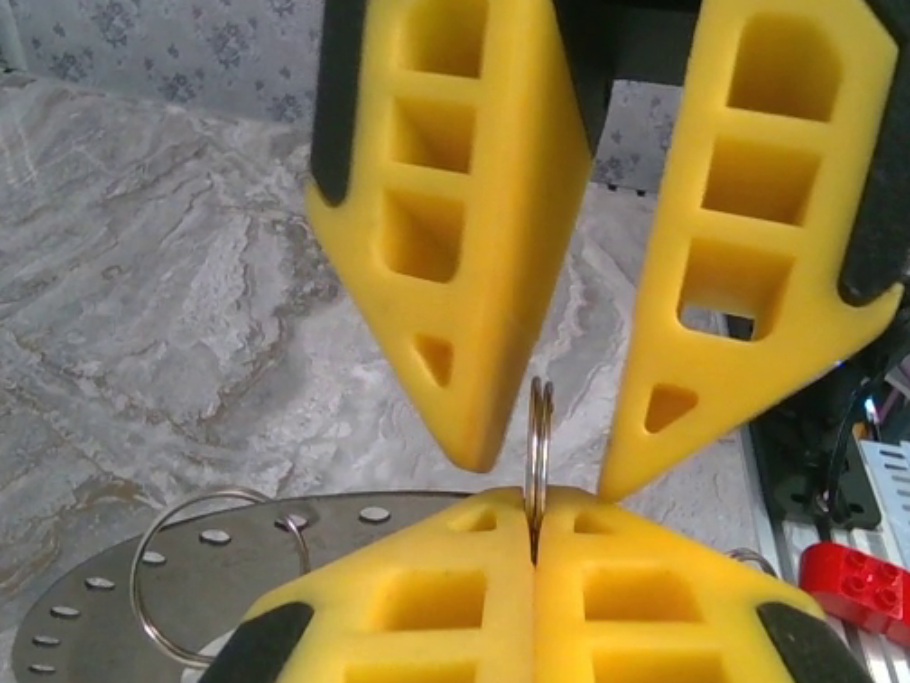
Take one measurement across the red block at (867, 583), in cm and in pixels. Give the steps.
True size ≈ 3.7 cm
Opposite edges: (852, 623), (877, 559)
Apparent size = √((877 − 852)² + (623 − 559)²) = 69 px
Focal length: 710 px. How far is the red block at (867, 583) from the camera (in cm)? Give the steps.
Distance = focal length × true size ÷ apparent size = 710 × 3.7 ÷ 69 = 38.1 cm
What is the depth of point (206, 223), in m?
0.540
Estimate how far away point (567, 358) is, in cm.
49.5
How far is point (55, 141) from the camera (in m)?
0.587
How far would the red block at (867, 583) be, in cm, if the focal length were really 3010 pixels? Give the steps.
Distance = focal length × true size ÷ apparent size = 3010 × 3.7 ÷ 69 = 161.4 cm
